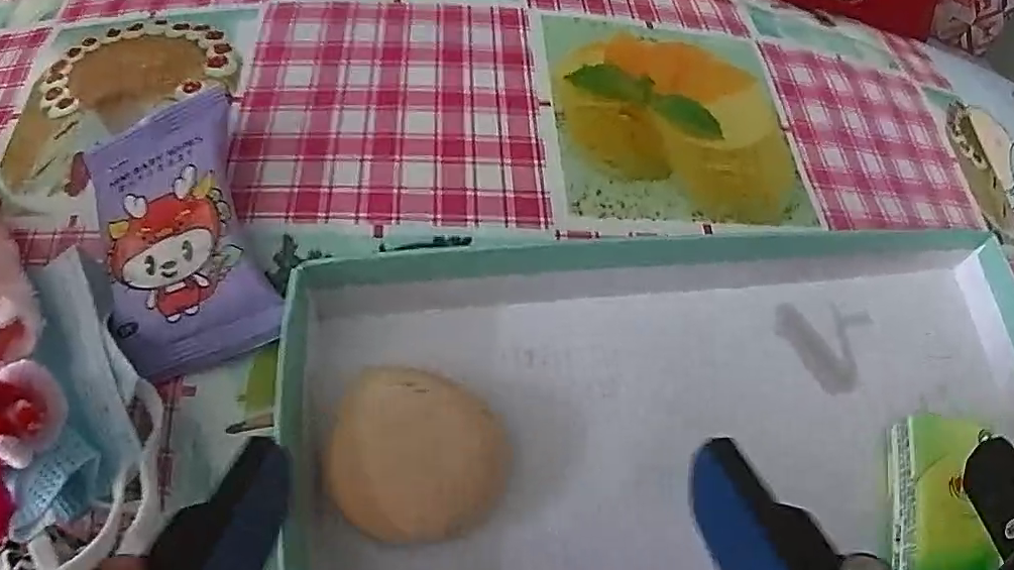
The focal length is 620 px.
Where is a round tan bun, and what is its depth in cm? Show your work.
Location: (416, 453)
Edges: (329, 436), (506, 484)
Size in pixels = sqrt((506 - 329)^2 + (484 - 436)^2) = 183 px
Actual size ≈ 4.9 cm
Distance from the camera = focal length * actual size / size in pixels = 620 * 4.9 / 183 = 16.6 cm
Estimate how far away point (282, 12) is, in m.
0.255
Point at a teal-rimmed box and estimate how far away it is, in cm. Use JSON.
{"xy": [691, 250], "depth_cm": 19.1}
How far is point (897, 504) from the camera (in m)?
0.167
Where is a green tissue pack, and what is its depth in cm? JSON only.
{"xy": [932, 497], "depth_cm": 15.5}
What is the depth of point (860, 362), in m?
0.203
